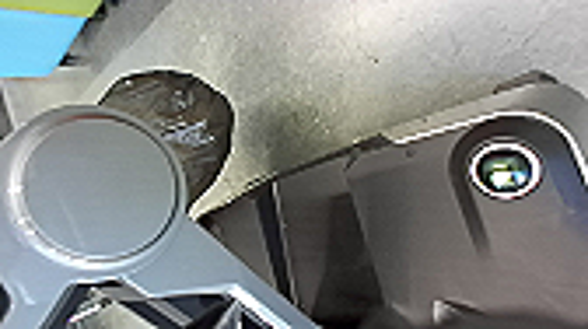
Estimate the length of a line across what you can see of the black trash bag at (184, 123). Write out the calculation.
Physical span ≈ 21.5 cm
Edge pixels: (140, 74), (222, 166)
Span in the image = √((222 - 140)² + (166 - 74)²) = 123 px
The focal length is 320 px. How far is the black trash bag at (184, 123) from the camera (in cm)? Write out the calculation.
Distance from the camera = focal length × physical span / span in the image = 320 × 21.5 / 123 = 55.9 cm
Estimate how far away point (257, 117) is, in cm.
85.7
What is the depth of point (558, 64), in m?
0.46
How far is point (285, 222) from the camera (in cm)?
55.7
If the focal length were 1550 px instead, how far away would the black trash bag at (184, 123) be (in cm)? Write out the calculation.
Distance from the camera = focal length × physical span / span in the image = 1550 × 21.5 / 123 = 270.9 cm
